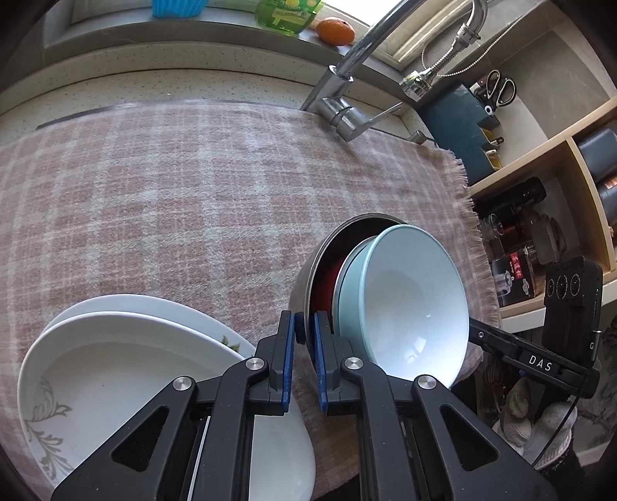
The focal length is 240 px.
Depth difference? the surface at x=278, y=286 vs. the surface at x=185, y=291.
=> Something like 3.7 cm.
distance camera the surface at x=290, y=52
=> Somewhere near 29.1 cm.
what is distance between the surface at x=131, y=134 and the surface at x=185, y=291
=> Roughly 16.1 cm.
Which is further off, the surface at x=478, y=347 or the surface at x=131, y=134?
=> Probably the surface at x=478, y=347.
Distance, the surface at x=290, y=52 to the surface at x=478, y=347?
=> Roughly 62.1 cm in a straight line.
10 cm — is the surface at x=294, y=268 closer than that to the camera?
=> no
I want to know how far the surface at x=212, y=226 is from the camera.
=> Roughly 17.1 cm.
